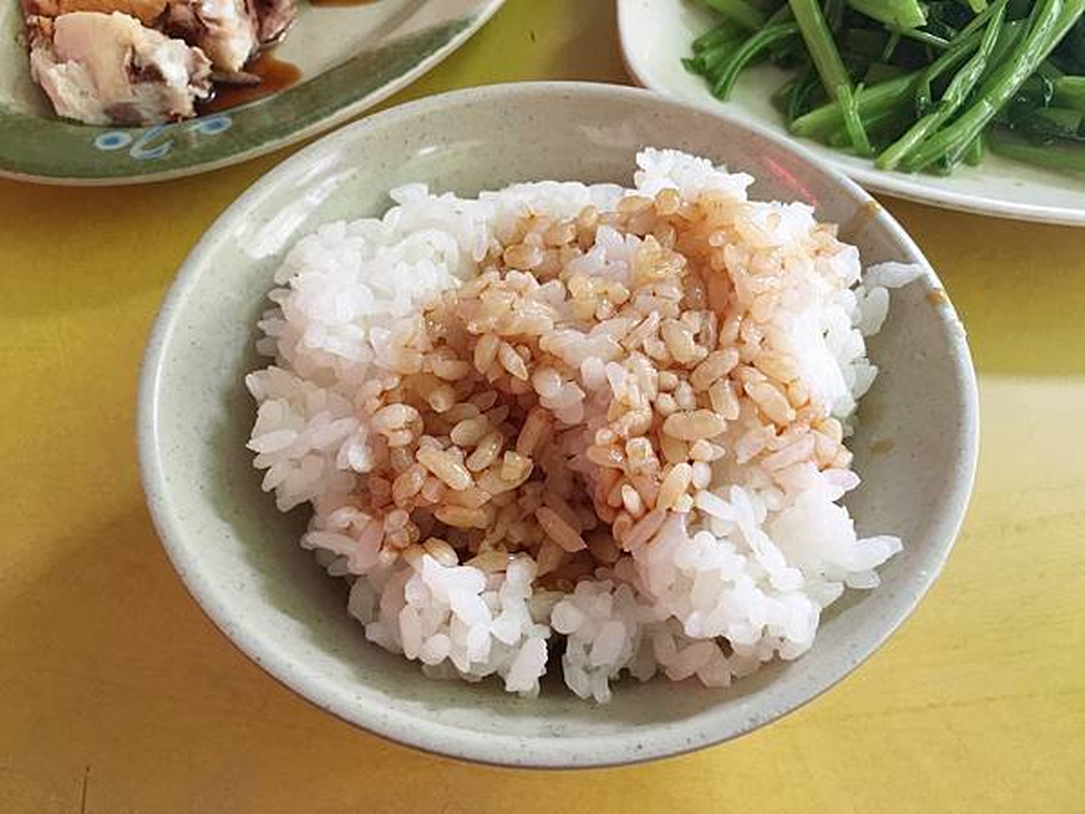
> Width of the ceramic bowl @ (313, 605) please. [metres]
0.129
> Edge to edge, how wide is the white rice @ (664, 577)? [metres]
0.099
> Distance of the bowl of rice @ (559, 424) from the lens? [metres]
0.261
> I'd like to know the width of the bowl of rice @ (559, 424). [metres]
0.126
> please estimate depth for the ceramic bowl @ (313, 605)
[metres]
0.261
